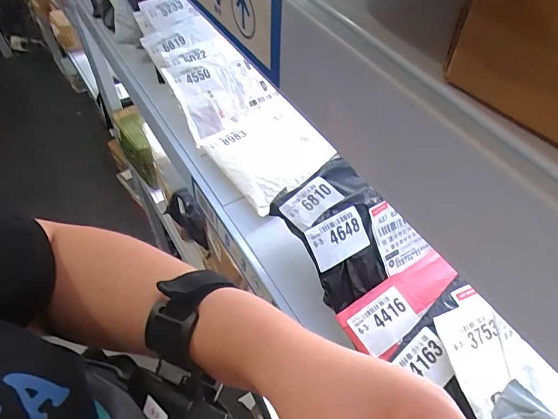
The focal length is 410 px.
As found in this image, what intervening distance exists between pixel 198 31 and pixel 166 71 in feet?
0.318

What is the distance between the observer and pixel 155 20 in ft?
2.091

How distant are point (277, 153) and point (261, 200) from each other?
2.66 inches

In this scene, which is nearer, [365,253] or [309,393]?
[309,393]

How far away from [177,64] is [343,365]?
49.1 centimetres

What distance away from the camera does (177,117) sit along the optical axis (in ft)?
2.116

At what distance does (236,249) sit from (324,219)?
0.503 ft

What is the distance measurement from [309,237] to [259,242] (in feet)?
0.408

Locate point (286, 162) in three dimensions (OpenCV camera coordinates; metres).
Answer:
(0.009, -0.057, 0.494)

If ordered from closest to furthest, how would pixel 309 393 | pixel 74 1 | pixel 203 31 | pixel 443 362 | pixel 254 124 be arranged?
pixel 309 393 < pixel 443 362 < pixel 254 124 < pixel 203 31 < pixel 74 1

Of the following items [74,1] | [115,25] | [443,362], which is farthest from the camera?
[74,1]

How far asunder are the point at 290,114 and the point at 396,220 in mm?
237

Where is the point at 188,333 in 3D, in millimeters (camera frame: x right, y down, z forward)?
(-56, 77, 253)

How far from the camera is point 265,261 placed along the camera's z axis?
1.537 ft

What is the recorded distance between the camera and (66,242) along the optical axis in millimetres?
326

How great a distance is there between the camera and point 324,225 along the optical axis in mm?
359

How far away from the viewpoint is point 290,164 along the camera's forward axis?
49.1 cm

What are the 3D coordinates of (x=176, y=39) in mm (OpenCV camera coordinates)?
(-153, -254, 611)

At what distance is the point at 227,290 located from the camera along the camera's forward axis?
26.2 cm

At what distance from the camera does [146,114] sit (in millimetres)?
640

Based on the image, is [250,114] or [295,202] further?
[250,114]

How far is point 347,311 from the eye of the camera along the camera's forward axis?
1.219 feet

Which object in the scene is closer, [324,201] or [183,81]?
[324,201]
